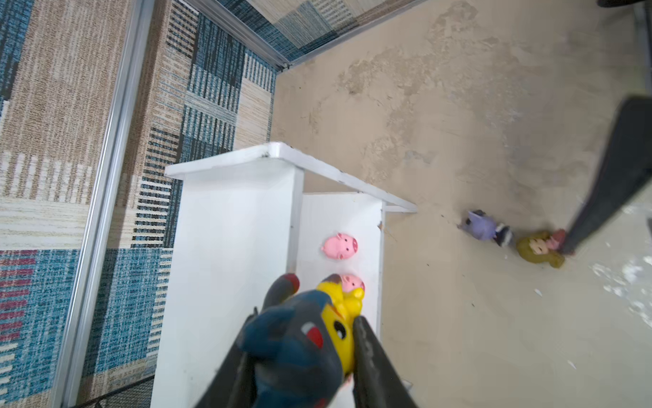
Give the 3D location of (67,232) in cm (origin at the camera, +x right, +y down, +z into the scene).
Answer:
(-45.4, 4.7, 39.3)

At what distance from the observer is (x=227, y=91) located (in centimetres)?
64.2

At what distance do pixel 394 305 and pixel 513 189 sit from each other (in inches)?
10.40

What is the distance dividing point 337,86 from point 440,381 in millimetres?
597

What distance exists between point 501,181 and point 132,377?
77.2cm

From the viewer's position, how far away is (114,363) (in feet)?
1.506

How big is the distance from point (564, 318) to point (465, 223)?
0.154 meters

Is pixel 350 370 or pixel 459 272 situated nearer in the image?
pixel 350 370

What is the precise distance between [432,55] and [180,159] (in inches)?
23.11

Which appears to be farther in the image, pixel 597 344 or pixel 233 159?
pixel 597 344

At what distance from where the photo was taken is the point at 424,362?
426 mm

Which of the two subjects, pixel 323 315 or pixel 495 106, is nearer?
pixel 323 315

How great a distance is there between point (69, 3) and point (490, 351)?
0.875 meters

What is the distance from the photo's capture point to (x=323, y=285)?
108 millimetres

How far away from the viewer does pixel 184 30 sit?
0.543m

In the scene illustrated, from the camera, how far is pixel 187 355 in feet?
0.792

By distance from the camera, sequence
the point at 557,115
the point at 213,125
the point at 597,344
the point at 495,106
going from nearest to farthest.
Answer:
the point at 597,344, the point at 557,115, the point at 495,106, the point at 213,125

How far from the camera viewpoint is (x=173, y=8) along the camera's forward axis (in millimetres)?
522

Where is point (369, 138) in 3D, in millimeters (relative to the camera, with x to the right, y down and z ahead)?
(93, -135, 532)

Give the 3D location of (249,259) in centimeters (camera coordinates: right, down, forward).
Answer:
(-6.6, 4.4, 20.3)

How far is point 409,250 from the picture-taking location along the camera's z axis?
0.458m

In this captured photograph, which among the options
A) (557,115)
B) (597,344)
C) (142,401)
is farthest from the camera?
(142,401)

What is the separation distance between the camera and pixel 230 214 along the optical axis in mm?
227
